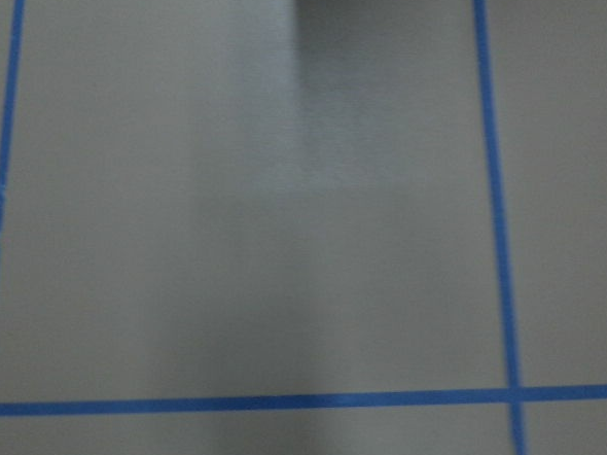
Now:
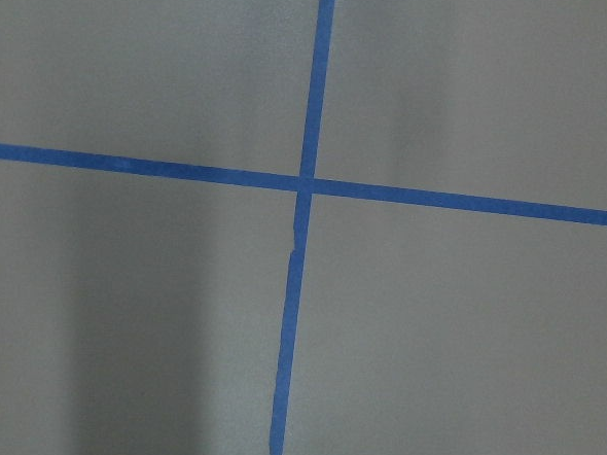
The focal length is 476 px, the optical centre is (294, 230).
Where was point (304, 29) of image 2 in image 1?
[483, 256]
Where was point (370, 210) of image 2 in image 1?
[583, 411]
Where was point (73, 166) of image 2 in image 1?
[304, 407]
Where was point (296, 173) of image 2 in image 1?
[505, 385]
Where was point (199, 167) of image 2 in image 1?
[414, 392]
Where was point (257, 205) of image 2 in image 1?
[474, 421]
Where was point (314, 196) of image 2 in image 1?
[525, 404]
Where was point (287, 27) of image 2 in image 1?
[469, 257]
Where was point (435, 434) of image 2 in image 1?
out of view
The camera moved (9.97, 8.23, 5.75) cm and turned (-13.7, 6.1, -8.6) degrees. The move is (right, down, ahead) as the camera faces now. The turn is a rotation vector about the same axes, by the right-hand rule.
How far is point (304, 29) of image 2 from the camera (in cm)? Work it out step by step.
In image 1: (483, 256)
Lens distortion: small
Corrected for the turn = (483, 256) rotated by (13.7, -6.1, 8.6) degrees = (431, 166)
Shift in y = 166 - 29 = 137 px
Pixels from centre = 166 - 230 = -64 px
Depth = (focal length · move down - pixels from centre · move ahead) / shift = (476 · 8.23 - (-64) · 5.75) / 137 = (3917.48 - (-368)) / 137 = 4285.48 / 137 = 31.3 cm
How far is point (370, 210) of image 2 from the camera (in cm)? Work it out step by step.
In image 1: (583, 411)
Lens distortion: small
Corrected for the turn = (583, 411) rotated by (13.7, -6.1, 8.6) degrees = (484, 316)
Shift in x = 484 - 370 = 114 px
Pixels from centre = 484 - 294 = 190 px
Depth = (focal length · move right - pixels from centre · move ahead) / shift = (476 · 9.97 - 190 · 5.75) / 114 = (4745.72 - 1092.5) / 114 = 3653.22 / 114 = 32.0 cm
